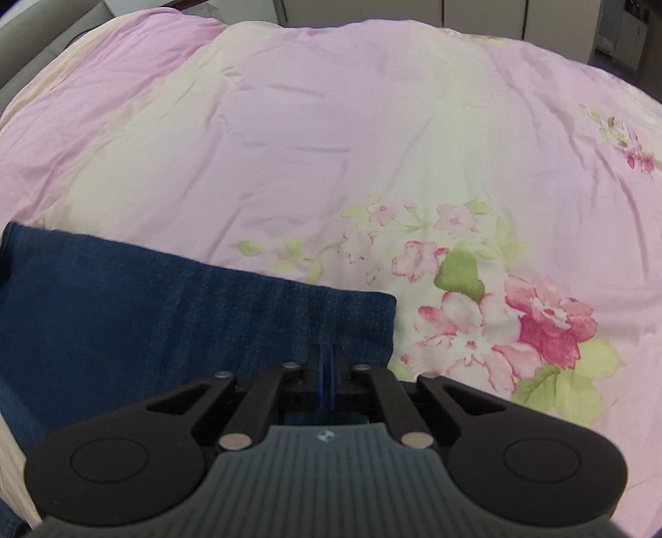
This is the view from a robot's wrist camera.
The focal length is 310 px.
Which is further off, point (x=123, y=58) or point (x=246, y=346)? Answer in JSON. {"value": "point (x=123, y=58)"}
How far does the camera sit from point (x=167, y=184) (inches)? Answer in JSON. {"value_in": 10.5}
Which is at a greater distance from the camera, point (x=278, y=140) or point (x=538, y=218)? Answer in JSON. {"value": "point (x=278, y=140)"}
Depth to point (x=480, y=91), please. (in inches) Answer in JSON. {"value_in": 10.5}
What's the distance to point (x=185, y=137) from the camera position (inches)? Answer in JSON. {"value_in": 11.8}
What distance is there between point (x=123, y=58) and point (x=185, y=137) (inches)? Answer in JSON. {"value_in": 17.0}
